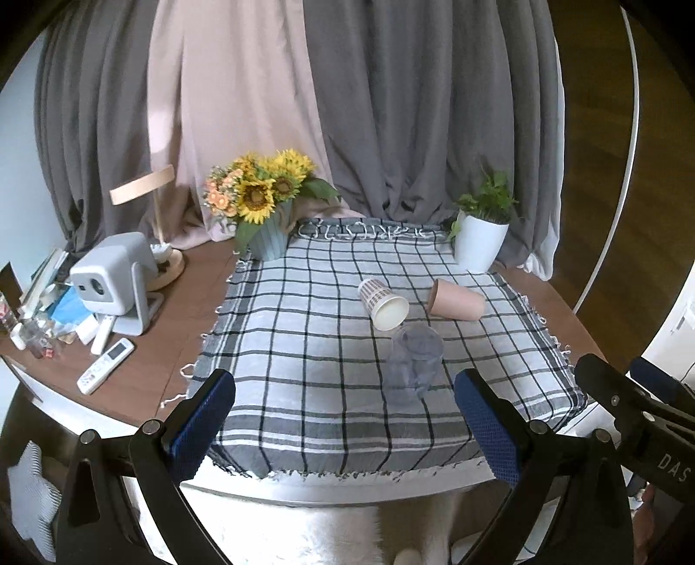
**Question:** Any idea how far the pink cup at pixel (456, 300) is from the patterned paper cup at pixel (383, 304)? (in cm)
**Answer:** 15.0 cm.

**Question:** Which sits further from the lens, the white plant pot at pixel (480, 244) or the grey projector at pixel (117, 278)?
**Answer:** The white plant pot.

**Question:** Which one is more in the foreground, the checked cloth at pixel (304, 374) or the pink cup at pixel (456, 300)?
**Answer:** The checked cloth.

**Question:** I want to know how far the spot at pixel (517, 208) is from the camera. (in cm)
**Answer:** 60.9 cm.

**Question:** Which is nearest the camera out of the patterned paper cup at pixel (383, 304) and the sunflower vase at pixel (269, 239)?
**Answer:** The patterned paper cup.

